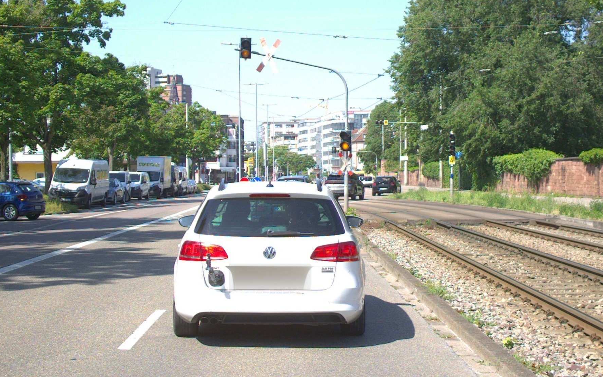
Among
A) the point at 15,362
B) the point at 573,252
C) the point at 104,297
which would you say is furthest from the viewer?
the point at 573,252

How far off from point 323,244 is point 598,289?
7.52m

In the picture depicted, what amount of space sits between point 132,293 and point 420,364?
20.7 ft

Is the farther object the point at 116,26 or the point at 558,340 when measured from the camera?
the point at 116,26

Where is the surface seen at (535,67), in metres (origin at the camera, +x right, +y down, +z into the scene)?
(15.74, -8.09, 78.10)

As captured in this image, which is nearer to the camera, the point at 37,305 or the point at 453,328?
the point at 453,328

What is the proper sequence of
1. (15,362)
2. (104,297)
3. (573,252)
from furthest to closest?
(573,252) → (104,297) → (15,362)

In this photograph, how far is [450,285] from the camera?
1593 centimetres

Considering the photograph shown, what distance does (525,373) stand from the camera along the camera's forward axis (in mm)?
8617

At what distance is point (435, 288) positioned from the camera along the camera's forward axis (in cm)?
1472

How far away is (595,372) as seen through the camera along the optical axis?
9196 millimetres

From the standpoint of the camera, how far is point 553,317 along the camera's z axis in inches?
492

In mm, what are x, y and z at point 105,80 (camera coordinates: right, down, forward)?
(-10186, -5557, 60549)

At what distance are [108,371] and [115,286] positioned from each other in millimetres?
6758

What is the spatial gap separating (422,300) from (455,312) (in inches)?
80.1

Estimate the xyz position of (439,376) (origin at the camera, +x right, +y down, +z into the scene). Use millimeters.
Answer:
(1035, 1401, 8709)

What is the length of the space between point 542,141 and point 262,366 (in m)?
72.5

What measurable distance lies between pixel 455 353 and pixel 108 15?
5368 centimetres

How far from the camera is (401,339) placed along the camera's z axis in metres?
10.7

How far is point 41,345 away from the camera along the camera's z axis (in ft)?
34.0

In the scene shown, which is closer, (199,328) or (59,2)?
(199,328)

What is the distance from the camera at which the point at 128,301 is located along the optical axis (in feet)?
46.0

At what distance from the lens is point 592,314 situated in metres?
13.0
